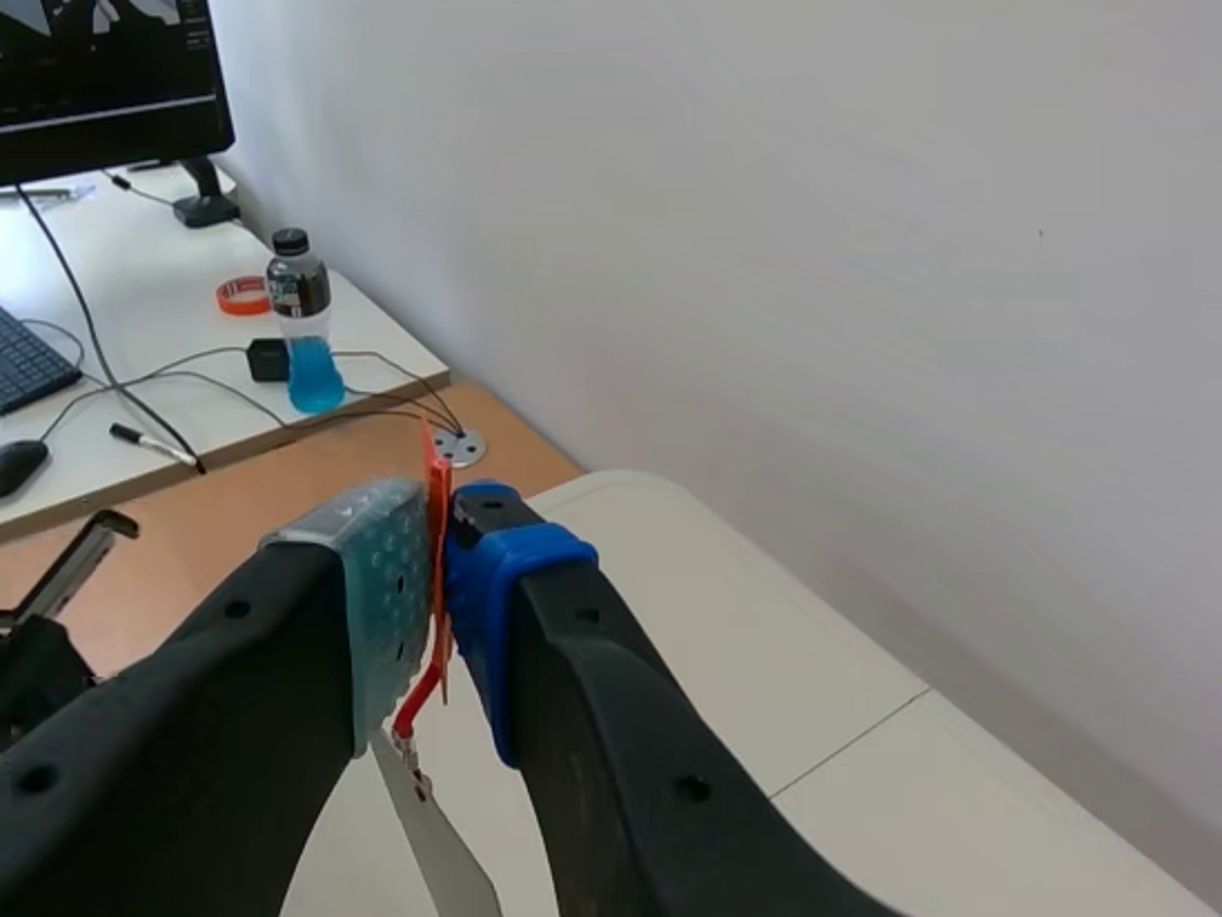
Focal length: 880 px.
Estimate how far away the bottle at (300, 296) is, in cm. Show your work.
Physical size ≈ 22.6 cm
Opposite edges: (290, 227), (317, 412)
Apparent size = √((317 − 290)² + (412 − 227)²) = 187 px
Distance = focal length × physical size ÷ apparent size = 880 × 22.6 ÷ 187 = 106.4 cm
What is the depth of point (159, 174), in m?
1.697
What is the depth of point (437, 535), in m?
0.127
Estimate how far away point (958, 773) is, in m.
0.469
